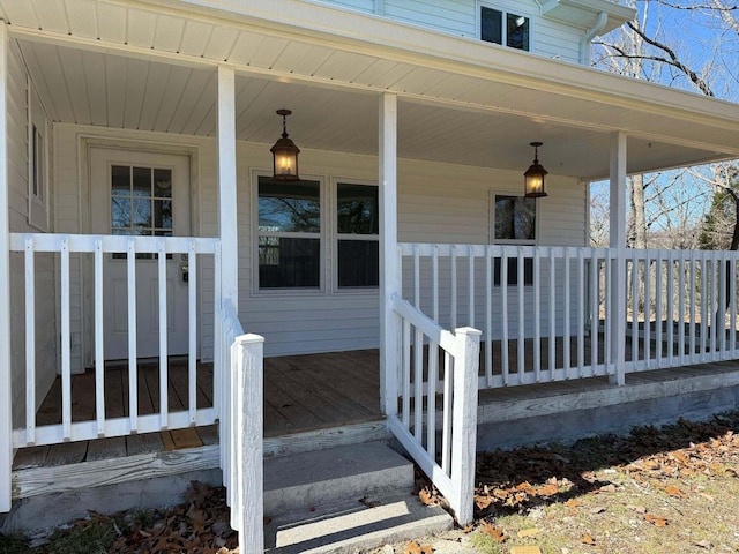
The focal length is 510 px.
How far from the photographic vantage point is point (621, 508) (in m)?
2.74

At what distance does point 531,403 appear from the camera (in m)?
3.57

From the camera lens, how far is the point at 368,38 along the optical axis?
102 inches

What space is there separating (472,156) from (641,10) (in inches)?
472

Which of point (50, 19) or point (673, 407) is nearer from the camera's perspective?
point (50, 19)

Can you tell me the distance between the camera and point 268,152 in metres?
4.87

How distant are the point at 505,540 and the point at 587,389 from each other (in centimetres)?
182

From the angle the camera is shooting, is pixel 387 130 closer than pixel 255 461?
No

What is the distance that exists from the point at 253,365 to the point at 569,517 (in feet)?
5.93

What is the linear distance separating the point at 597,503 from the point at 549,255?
1.66m

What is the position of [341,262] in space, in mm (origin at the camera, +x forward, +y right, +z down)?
(5359, -295, -151)

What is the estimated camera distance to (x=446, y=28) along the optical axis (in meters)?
6.34

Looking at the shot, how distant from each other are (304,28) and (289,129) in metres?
1.92

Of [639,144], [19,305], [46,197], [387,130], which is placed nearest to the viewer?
[19,305]

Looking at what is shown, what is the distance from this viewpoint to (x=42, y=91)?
336cm

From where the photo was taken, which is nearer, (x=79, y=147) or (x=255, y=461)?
(x=255, y=461)

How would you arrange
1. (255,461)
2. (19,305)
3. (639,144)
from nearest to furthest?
1. (255,461)
2. (19,305)
3. (639,144)

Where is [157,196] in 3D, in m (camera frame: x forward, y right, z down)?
(4.61, -1.90, -0.72)

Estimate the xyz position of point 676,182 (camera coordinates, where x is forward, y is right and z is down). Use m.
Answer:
(15.69, 9.37, -2.88)

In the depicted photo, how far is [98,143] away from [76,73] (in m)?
1.40

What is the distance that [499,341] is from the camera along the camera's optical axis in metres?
6.07

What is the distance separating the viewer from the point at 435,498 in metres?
2.67

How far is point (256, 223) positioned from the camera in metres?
4.91
